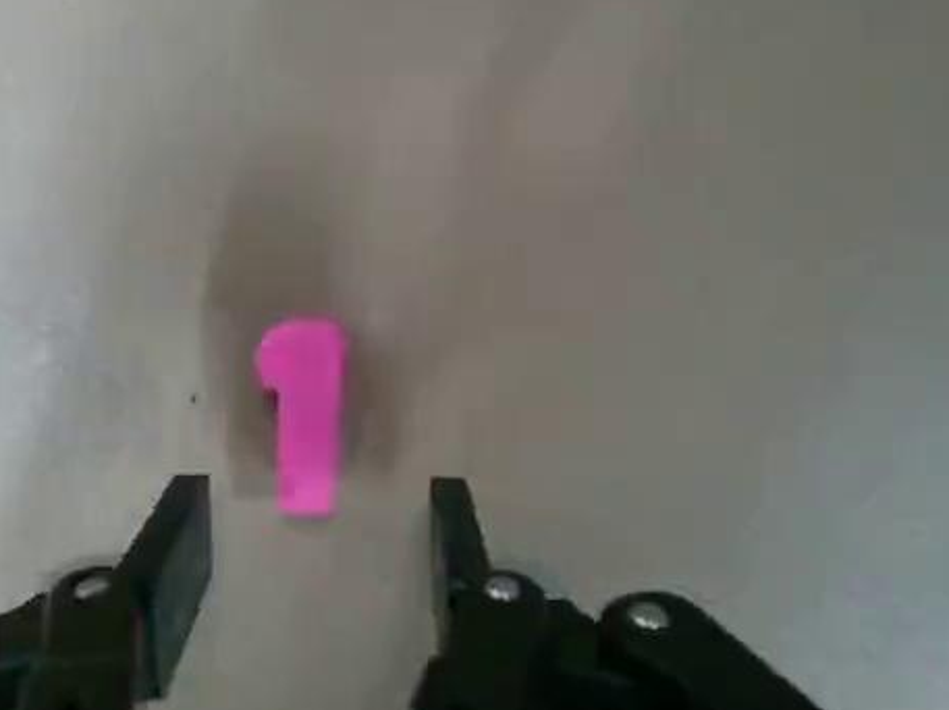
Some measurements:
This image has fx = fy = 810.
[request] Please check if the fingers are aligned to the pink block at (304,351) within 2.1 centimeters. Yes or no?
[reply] No.
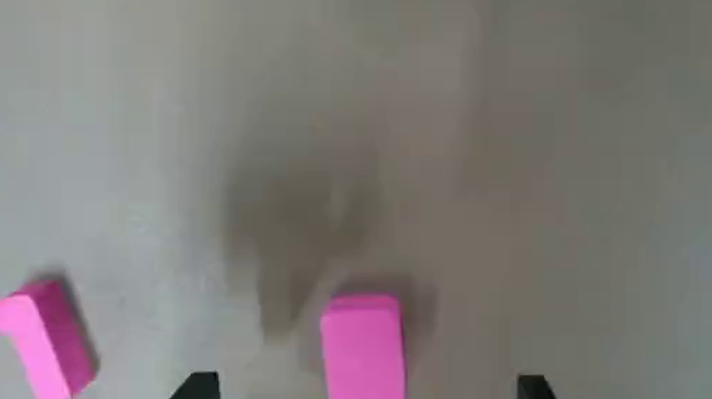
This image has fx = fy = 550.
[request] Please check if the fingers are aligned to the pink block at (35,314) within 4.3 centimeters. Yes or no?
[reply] No.
